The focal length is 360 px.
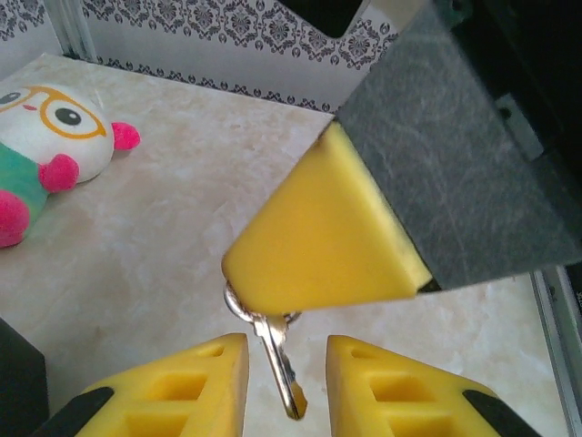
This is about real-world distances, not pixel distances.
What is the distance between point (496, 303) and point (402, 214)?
1.064 feet

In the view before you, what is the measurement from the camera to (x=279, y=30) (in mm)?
522

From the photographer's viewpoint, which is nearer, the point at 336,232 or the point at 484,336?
the point at 336,232

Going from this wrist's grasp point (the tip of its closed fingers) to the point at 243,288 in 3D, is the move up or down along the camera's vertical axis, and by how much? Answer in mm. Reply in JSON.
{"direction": "up", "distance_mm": 20}

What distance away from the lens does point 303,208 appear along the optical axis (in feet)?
0.215

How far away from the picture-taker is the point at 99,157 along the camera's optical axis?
1.187 ft

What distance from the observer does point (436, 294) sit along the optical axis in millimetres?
326

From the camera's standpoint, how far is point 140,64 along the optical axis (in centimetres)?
62.4

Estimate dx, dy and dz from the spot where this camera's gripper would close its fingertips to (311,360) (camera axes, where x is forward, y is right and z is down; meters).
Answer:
(0.184, 0.020, 0.074)

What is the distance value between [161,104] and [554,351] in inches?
20.61

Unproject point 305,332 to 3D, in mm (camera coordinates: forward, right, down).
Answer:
(293, 16, 91)

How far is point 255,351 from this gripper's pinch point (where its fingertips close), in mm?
199

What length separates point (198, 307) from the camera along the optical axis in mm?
301

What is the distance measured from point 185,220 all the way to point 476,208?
0.327 m

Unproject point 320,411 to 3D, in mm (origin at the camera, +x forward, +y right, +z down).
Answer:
(254, 25, 136)

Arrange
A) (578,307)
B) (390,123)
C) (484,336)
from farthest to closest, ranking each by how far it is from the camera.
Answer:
(578,307) → (484,336) → (390,123)

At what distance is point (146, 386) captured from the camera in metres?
0.066

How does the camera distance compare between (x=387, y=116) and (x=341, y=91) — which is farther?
(x=341, y=91)

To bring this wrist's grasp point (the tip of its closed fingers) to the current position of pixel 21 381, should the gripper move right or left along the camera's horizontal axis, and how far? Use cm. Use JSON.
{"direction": "left", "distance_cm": 15.9}

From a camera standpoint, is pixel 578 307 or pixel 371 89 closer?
pixel 371 89

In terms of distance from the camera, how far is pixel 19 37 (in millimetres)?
532

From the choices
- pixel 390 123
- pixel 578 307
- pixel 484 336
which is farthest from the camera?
pixel 578 307

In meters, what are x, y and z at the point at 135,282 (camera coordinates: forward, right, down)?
(0.311, -0.130, 0.053)

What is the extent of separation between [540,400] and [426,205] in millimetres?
304

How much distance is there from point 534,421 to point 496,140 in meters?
0.292

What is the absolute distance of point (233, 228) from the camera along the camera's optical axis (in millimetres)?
360

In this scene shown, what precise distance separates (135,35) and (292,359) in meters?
0.578
